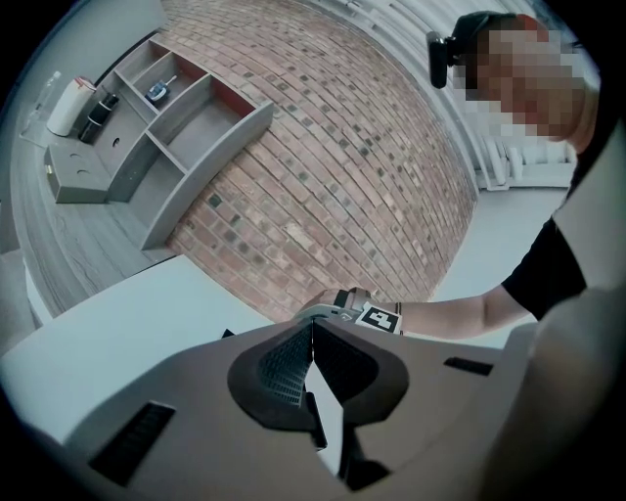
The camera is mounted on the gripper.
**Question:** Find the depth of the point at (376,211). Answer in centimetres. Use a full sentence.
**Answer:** The distance from the camera to the point at (376,211) is 63.0 centimeters.

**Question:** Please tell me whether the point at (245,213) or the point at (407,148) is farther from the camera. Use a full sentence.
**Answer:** Of the two, the point at (245,213) and the point at (407,148), the farther is the point at (407,148).

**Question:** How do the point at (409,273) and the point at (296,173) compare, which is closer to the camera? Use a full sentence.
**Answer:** Between the point at (409,273) and the point at (296,173), the one that comes first in depth is the point at (296,173).

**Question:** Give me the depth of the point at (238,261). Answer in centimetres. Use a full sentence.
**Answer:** The point at (238,261) is at a depth of 51.5 centimeters.

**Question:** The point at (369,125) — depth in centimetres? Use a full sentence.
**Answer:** The camera is separated from the point at (369,125) by 55.3 centimeters.

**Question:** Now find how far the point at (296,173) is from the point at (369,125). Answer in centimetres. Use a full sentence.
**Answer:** The distance from the point at (369,125) to the point at (296,173) is 44.3 centimeters.

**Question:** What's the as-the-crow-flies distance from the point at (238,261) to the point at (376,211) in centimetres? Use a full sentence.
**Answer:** Measured in 3D, the distance from the point at (238,261) to the point at (376,211) is 61.4 centimeters.

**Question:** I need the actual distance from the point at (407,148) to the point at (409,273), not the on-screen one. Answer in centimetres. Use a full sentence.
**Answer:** The estimated distance from the point at (409,273) to the point at (407,148) is 70.1 centimeters.

